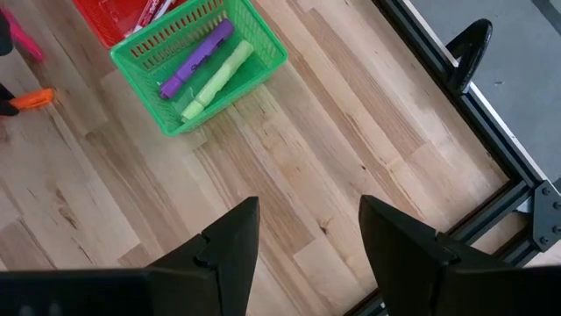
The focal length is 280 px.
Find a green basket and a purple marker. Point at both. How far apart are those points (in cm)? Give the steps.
Green basket: pixel (151, 53), depth ~ 31.9 cm
Purple marker: pixel (221, 33), depth ~ 33.7 cm
Offset in the image plane ~ 8.1 cm
Depth offset = 33.7 - 31.9 = 1.8 cm
Total distance = sqrt(offset in the image plane**2 + depth offset**2) = sqrt(8.1**2 + 1.8**2) = 8.3 cm
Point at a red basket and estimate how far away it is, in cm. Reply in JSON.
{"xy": [111, 16], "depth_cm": 34.7}
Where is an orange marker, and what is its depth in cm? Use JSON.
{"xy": [39, 97], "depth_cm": 32.6}
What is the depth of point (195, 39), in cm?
34.3
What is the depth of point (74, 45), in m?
0.344
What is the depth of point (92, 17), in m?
0.302
